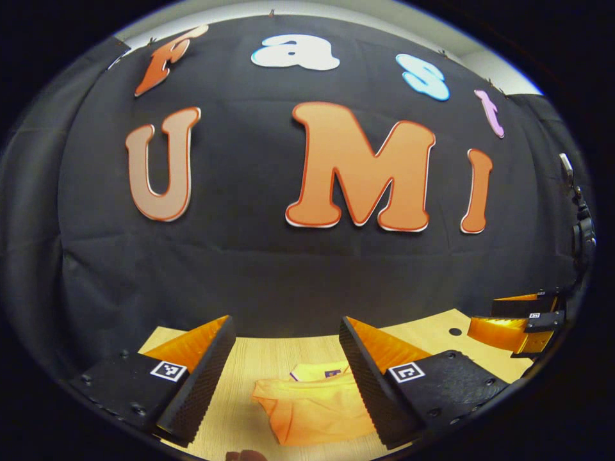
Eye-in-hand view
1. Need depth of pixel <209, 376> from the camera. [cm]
around 6.8cm
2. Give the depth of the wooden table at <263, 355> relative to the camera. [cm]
around 45.2cm
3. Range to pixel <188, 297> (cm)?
around 46.8cm
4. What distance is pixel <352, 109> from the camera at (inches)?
around 14.1in
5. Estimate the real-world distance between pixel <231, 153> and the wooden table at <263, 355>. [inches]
around 22.7in
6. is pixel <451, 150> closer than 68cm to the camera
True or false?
true
